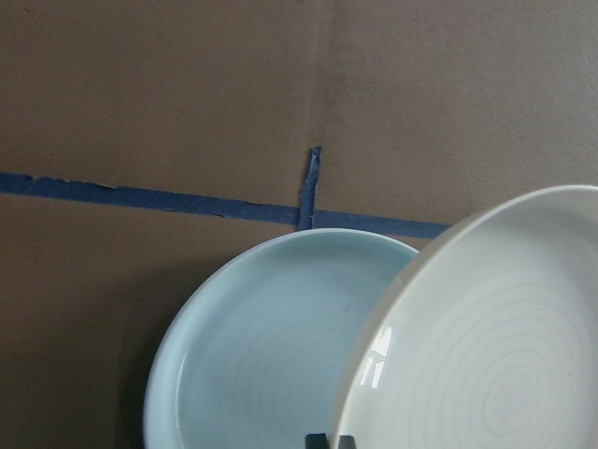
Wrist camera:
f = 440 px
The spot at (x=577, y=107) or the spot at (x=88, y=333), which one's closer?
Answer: spot at (x=88, y=333)
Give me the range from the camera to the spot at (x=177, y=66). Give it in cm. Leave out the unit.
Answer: 21.9
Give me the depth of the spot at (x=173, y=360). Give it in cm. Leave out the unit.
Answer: 21.1
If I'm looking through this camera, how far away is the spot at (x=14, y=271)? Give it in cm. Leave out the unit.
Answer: 20.3
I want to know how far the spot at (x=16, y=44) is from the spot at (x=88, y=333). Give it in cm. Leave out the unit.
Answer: 13.8
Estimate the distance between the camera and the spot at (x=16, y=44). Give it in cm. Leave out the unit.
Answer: 20.0
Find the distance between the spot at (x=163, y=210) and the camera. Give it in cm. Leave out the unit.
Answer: 22.0
